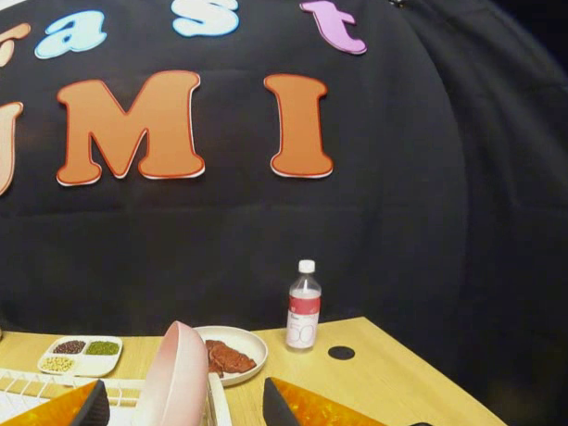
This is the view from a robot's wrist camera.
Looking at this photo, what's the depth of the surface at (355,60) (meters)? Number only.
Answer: 0.775
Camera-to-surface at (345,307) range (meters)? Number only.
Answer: 0.765
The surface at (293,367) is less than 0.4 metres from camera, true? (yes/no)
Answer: No.
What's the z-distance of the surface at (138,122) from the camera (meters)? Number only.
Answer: 0.620
